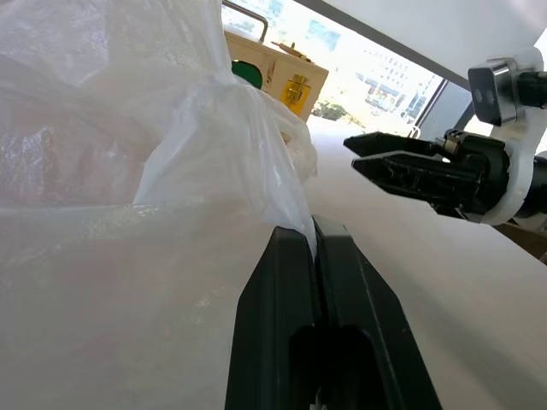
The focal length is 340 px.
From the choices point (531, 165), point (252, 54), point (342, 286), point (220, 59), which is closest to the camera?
point (342, 286)

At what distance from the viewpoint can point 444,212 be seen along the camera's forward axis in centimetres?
25.0

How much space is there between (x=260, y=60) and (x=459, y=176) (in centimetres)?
34.8

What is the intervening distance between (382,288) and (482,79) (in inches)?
9.11

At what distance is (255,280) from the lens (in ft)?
0.23

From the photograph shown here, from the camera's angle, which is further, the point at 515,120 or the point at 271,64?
the point at 271,64

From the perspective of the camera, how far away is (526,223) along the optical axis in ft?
0.79

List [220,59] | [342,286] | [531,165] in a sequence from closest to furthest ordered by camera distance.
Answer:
[342,286] → [220,59] → [531,165]

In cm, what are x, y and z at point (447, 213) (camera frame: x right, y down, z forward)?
(13.1, 0.6, 25.0)

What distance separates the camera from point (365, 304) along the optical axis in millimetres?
62

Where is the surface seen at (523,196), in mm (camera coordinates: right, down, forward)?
(164, -7, 217)

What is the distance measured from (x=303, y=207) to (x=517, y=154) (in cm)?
20.8

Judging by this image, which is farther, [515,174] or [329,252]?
[515,174]

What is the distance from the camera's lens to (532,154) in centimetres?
21.7

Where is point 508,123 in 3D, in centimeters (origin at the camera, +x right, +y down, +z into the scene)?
(16.3, -5.8, 22.9)

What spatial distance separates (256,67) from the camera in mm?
479

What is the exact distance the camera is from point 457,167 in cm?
22.1

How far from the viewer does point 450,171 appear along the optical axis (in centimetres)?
22.0

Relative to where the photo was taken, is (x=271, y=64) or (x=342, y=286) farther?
(x=271, y=64)

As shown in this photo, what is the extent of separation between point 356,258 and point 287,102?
0.50 meters

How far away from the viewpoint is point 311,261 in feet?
0.24

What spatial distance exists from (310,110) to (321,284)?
0.55 meters
